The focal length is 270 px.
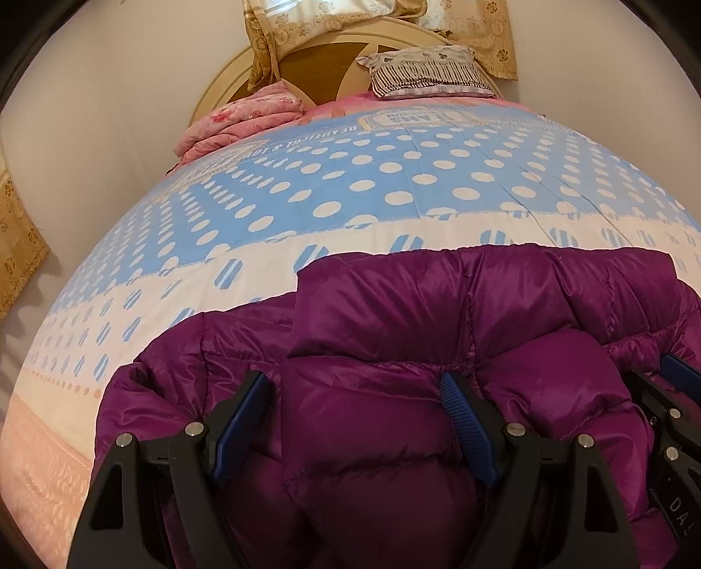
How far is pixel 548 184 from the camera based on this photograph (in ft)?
0.688

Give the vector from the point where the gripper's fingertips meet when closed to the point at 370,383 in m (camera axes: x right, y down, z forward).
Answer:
(0.007, -0.006, -0.041)

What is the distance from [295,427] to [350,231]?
0.494 ft

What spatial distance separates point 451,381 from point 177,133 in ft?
5.754

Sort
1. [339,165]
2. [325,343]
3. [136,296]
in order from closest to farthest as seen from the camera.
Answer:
[325,343]
[136,296]
[339,165]

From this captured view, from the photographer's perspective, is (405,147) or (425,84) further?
(425,84)

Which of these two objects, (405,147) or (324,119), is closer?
(405,147)

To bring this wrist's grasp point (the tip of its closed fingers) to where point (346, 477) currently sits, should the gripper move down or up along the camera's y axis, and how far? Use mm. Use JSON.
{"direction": "down", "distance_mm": 19}

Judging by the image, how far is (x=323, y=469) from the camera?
72 millimetres

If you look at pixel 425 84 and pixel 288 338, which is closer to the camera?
pixel 288 338

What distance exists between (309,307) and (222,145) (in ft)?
3.138

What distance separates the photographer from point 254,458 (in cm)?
8.0

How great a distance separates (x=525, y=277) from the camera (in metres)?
0.098

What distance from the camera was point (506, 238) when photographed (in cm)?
16.3

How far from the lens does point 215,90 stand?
928mm

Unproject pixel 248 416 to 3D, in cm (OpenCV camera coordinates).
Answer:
(-3.5, 4.0, 8.1)

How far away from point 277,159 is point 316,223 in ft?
0.897

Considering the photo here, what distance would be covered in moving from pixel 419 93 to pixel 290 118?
1.591 ft

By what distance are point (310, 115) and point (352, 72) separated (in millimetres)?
428

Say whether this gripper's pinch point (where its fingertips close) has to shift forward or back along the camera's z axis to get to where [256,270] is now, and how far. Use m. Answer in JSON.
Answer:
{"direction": "forward", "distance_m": 0.057}

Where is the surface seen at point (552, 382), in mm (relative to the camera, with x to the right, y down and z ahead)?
(73, 30, 75)

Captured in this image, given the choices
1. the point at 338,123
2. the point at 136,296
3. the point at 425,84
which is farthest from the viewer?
the point at 425,84

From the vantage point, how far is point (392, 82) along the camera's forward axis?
2.554ft

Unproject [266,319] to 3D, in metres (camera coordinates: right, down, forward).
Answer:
(-0.041, 0.009, 0.125)

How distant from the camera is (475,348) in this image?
0.099m

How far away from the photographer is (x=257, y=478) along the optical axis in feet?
0.241

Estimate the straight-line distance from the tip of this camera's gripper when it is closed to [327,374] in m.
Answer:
0.041
